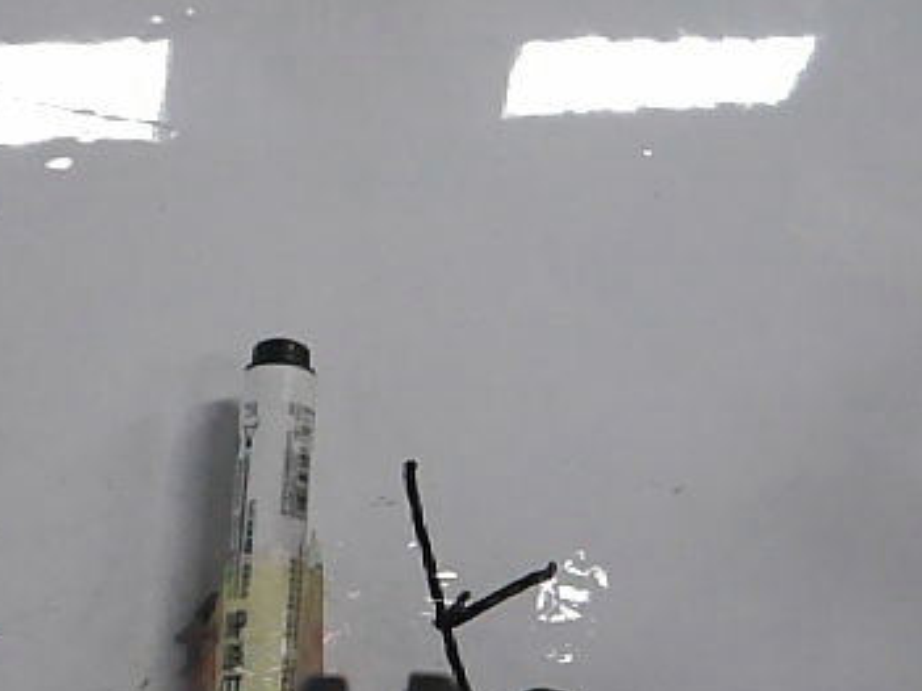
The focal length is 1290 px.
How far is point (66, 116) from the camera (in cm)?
28.3
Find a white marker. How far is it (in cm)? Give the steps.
Pixel: (271, 587)
Edge pixels: (223, 579), (320, 588)
Size in the image = sqrt((320 - 223)^2 + (588 - 579)^2) = 97 px
Real size: about 2.2 cm
Distance = focal length * real size / size in the image = 1290 * 2.2 / 97 = 29.3 cm
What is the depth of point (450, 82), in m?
0.350
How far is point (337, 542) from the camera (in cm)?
29.8
